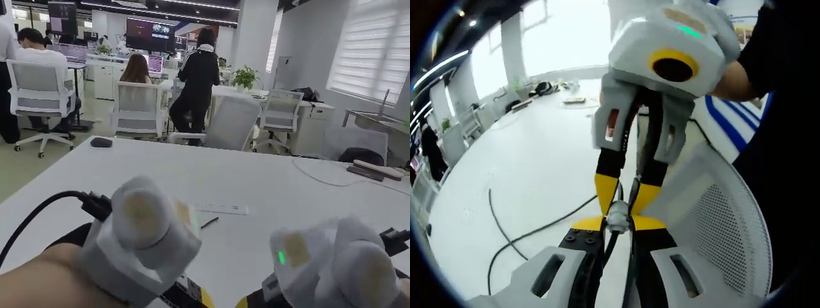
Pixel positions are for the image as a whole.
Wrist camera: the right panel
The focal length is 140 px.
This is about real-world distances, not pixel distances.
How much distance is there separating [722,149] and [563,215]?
6.266 feet

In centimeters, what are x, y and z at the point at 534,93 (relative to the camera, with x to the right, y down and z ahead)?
(-88.6, -66.4, 118.6)

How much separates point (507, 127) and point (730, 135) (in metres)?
2.219

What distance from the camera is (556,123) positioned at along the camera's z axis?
68.8cm

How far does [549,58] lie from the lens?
1701 millimetres

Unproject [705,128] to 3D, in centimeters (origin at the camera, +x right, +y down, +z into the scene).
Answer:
(146.9, -42.8, 182.6)

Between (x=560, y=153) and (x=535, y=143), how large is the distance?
0.174 metres

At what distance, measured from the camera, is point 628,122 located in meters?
0.113

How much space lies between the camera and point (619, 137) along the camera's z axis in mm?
109

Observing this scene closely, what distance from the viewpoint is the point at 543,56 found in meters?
1.658

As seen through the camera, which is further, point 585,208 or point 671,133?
point 585,208

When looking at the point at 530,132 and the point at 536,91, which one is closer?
the point at 530,132

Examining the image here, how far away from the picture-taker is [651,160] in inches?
4.45

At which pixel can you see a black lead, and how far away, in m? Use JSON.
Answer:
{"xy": [538, 230], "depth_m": 0.271}

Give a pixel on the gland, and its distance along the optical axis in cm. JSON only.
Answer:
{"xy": [616, 219], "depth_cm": 10.9}

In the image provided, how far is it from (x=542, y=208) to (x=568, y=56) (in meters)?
2.297

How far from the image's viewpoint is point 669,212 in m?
0.230

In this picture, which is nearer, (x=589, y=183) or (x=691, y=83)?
(x=691, y=83)

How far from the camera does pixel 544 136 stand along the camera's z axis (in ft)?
1.950
